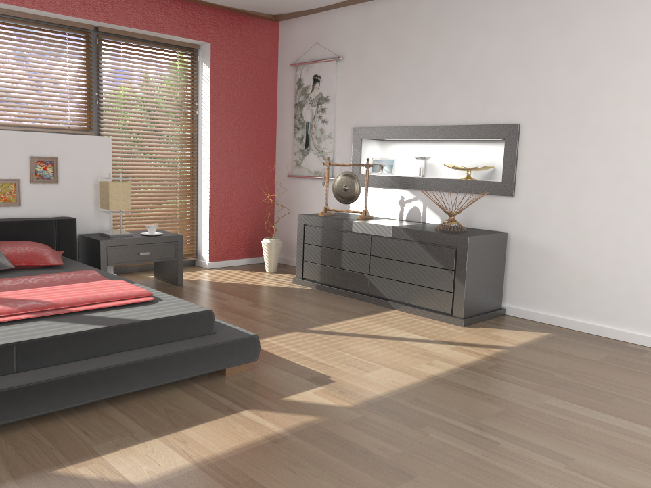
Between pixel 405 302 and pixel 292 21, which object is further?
pixel 292 21

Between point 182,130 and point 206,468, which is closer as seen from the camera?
point 206,468

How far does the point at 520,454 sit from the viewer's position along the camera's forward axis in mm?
2241

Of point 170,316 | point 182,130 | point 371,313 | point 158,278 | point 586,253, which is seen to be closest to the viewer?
point 170,316

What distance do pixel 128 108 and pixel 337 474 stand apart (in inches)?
162

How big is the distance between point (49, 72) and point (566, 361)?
4.29 metres

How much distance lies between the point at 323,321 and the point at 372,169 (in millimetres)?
1828

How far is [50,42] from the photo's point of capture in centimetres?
477

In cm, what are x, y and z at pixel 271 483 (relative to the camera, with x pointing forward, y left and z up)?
(197, 18, -79)

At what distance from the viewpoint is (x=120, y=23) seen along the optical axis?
4896 millimetres

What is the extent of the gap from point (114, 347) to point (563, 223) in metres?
2.96

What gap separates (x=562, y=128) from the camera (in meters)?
4.01

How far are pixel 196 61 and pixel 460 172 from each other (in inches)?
105

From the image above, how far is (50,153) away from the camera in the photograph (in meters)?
4.55

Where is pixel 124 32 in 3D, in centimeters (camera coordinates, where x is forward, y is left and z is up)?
(509, 170, 180)

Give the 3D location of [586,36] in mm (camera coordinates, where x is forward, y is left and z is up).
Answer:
(3863, -1669, 1331)

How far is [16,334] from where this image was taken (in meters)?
2.46

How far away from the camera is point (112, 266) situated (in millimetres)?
4999

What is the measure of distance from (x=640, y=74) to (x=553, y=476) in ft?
8.70

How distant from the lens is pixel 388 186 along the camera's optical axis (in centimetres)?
511

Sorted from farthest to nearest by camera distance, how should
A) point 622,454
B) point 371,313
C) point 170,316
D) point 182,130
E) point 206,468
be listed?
1. point 182,130
2. point 371,313
3. point 170,316
4. point 622,454
5. point 206,468

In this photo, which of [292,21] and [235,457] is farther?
[292,21]

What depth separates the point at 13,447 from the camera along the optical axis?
2.15m
